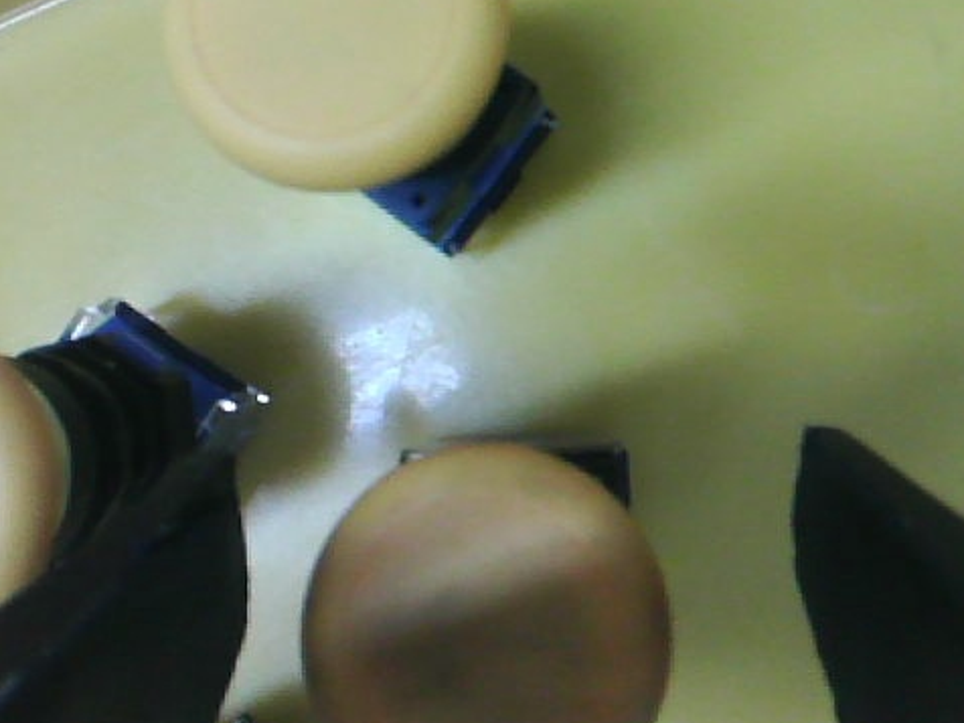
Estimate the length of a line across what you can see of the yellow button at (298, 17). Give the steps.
True span ≈ 3.9 cm
Edges: (169, 17), (509, 17)
Apparent span = 509 - 169 = 340 px
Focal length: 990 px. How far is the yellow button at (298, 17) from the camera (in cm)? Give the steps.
Depth = focal length × true span / apparent span = 990 × 3.9 / 340 = 11.4 cm
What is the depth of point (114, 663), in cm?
8.3
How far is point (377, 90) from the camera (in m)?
0.111
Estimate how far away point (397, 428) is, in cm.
18.2
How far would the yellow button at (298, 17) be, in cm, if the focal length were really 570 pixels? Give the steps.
Depth = focal length × true span / apparent span = 570 × 3.9 / 340 = 6.5 cm
